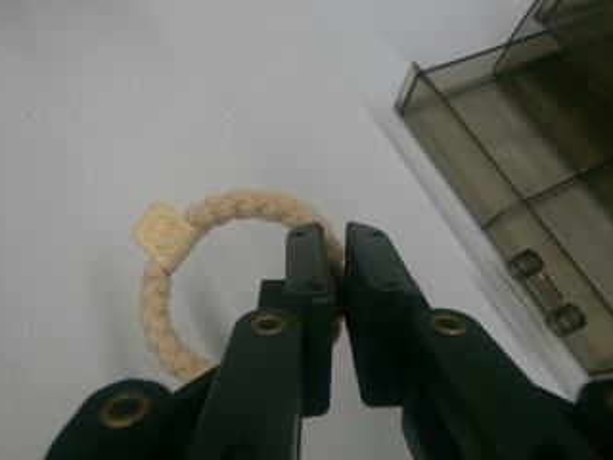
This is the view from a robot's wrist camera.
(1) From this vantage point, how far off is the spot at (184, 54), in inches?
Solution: I'd say 8.5 inches.
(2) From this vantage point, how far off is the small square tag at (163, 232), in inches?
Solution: I'd say 3.7 inches.
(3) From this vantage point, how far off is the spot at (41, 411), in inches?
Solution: I'd say 5.2 inches.
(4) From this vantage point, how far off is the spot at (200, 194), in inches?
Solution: I'd say 7.1 inches.
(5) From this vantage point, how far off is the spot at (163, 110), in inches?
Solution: I'd say 7.7 inches.
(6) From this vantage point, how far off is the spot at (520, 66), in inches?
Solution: I'd say 9.1 inches.
